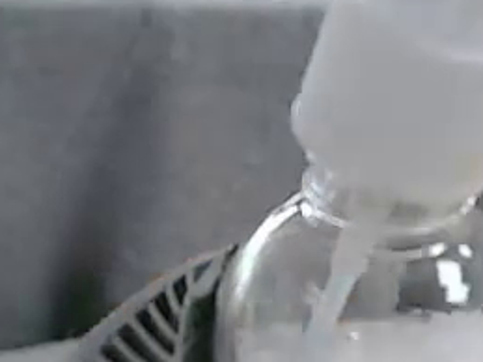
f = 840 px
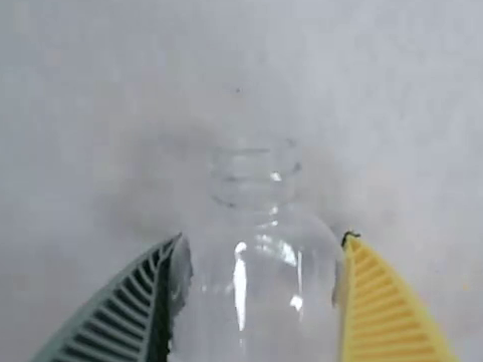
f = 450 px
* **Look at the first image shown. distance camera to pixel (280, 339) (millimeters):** 102
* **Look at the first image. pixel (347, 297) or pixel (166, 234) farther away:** pixel (166, 234)
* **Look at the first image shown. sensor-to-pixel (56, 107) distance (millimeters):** 487
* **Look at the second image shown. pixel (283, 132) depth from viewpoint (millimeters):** 130
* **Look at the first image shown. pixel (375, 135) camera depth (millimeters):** 89
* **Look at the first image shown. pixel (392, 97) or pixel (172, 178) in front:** pixel (392, 97)
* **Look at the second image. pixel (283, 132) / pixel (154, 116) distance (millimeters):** 37
